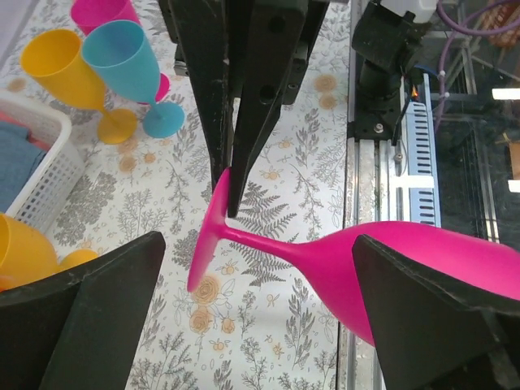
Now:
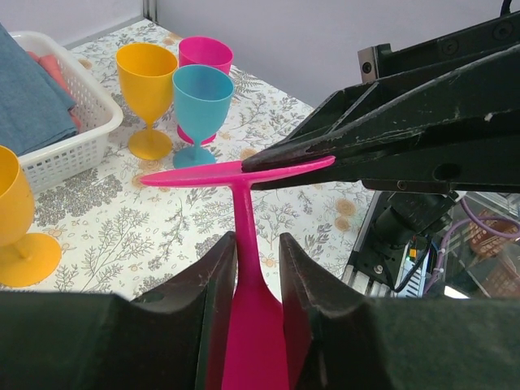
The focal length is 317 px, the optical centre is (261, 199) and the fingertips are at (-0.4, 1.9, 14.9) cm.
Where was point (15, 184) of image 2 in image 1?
[12, 237]
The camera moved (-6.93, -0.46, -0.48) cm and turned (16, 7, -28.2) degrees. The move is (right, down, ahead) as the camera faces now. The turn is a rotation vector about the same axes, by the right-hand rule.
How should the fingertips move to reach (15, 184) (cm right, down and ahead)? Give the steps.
In image 1: (12, 237)
Lens distortion: small
Corrected for the turn = (12, 237) rotated by (-16, -7, 28.2) degrees = (-71, 184)
Shift in x = -71 - 15 = -86 px
Pixels from centre = -71 - 261 = -332 px
Depth = (focal length * move right - pixels from centre * move ahead) / shift = (317 * (-6.93) - (-332) * (-0.48)) / (-86) = (-2196.81 - 159.36) / (-86) = -2356.17 / (-86) = 27.4 cm
Right of the camera ~ -21.6 cm
Down from the camera ~ -1.3 cm
Offset = (right, down, depth) - fingertips = (-21.6, -1.3, 27.4) - (-0.4, 1.9, 14.9) = (-21.2, -3.2, 12.5) cm
Would the fingertips close on that exact spot? no
